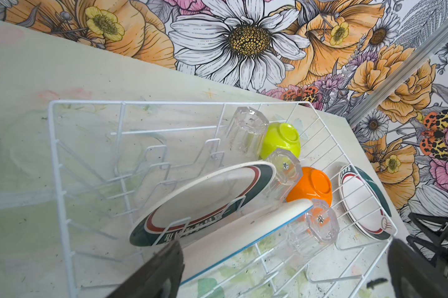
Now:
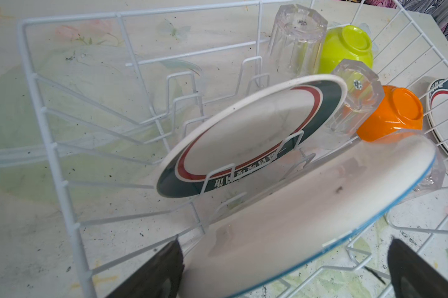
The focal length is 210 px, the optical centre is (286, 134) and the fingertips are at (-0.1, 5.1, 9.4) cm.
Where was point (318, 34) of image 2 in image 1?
[262, 130]
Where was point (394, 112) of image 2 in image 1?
[312, 187]
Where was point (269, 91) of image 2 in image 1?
[225, 170]
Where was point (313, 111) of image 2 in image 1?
[254, 182]
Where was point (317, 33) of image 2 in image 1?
[261, 128]
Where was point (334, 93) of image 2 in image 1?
[268, 172]
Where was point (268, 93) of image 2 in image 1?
[224, 171]
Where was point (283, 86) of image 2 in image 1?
[235, 167]
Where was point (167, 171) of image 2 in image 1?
[140, 223]
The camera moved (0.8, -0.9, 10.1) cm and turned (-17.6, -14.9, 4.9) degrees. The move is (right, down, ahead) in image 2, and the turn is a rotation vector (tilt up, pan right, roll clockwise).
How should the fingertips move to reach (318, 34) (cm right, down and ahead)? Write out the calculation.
Match in image 1: (262, 130)
Lens distortion: small, but non-square pixels can throw off triangulation
Estimated depth ≈ 25.5 cm
Right of the camera ≈ 3.8 cm
Down from the camera ≈ -11.3 cm
From the fingertips = (right, down, depth) - fingertips = (3.8, -11.3, 25.5) - (-0.1, 5.1, 9.4) = (3.9, -16.4, 16.1) cm
Between the fingers? no
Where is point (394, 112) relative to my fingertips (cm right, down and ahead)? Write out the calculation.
Match in image 1: (312, 187)
Lens distortion: small
Corrected for the turn = (312, 187) rotated by (17.6, 14.9, -4.9) degrees = (371, 118)
Shift in x = 371 - 394 = -23 px
Pixels from centre = 371 - 286 = 85 px
Depth = (focal length × move right - pixels from centre × move ahead) / shift = (210 × 0.8 - 85 × 10.1) / (-23) = (168 - 858.5) / (-23) = -690.5 / (-23) = 30.0 cm
Right of the camera ≈ 15.5 cm
Down from the camera ≈ -2.9 cm
From the fingertips = (right, down, depth) - fingertips = (15.5, -2.9, 30.0) - (-0.1, 5.1, 9.4) = (15.6, -8.0, 20.6) cm
Between the fingers? no
